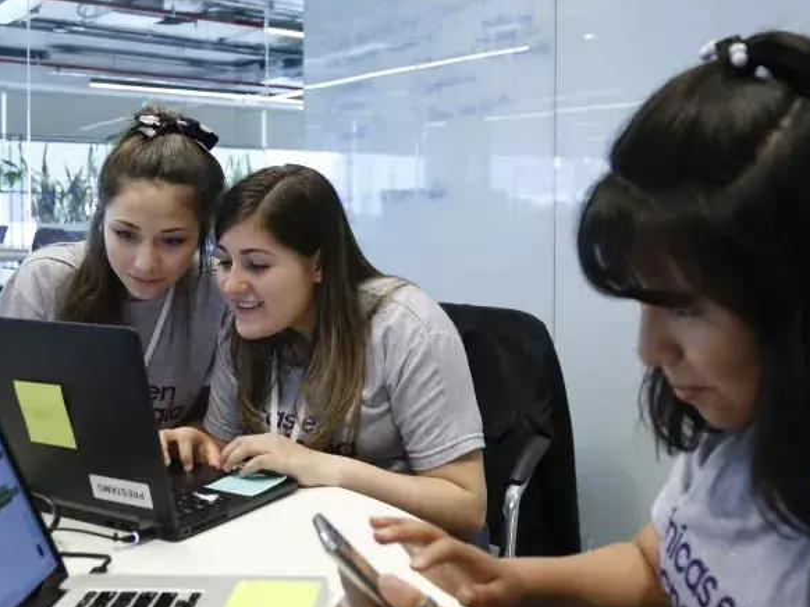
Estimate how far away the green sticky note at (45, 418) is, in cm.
125.0
